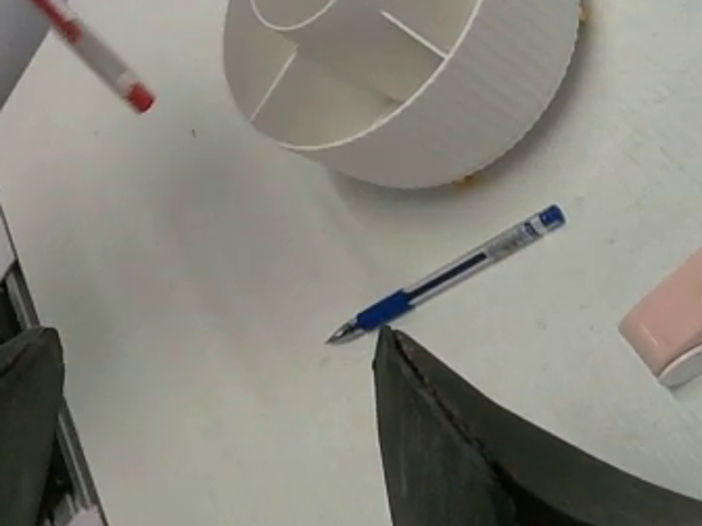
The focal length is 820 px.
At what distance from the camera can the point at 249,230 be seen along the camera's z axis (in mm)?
493

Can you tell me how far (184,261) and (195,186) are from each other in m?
0.051

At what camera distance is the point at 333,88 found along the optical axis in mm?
379

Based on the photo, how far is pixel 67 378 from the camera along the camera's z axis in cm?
58.2

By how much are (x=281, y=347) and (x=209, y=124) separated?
170 mm

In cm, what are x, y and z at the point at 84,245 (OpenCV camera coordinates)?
(-20.2, -1.4, 60.3)

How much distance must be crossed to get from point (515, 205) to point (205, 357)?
0.213 metres

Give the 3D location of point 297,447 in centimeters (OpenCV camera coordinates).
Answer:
(-2.9, 9.8, 43.6)

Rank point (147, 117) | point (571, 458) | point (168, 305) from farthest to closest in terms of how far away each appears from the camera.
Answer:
point (147, 117) → point (168, 305) → point (571, 458)

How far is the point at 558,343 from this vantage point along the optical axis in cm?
36.1

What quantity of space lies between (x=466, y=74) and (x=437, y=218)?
108mm

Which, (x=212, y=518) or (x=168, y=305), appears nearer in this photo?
(x=212, y=518)

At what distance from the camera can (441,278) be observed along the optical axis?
0.403 m

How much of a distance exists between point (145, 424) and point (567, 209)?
11.75 inches

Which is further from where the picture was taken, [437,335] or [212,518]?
[212,518]

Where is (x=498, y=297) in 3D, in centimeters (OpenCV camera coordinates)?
(6.6, 1.6, 38.2)

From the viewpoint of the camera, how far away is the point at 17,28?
2.395ft

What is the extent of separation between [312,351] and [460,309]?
0.300ft

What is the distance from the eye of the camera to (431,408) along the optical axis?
108 millimetres

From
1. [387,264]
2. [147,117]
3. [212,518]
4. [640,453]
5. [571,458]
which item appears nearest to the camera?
[571,458]

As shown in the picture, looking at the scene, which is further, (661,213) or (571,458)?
(661,213)

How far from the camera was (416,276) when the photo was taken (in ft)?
1.353

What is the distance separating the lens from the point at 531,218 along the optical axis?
0.378 m
